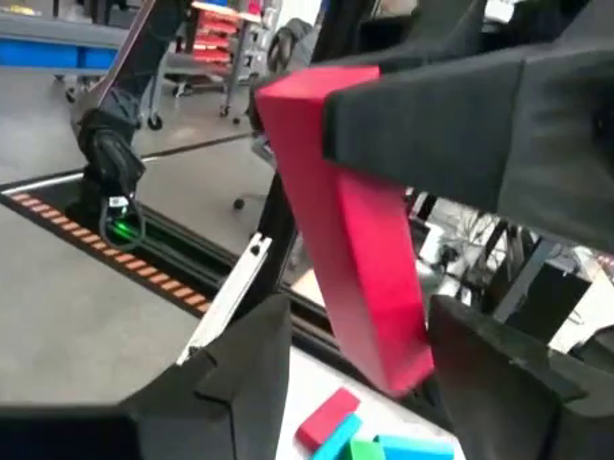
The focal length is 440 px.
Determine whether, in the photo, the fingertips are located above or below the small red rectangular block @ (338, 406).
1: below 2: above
2
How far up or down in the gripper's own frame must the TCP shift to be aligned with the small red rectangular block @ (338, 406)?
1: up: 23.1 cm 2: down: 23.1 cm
2
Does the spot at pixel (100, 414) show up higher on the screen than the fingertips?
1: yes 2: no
2
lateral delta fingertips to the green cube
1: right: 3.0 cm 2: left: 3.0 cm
1
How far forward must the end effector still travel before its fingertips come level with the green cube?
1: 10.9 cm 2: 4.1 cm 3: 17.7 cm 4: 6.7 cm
3
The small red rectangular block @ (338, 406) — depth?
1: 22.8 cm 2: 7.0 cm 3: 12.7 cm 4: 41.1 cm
4
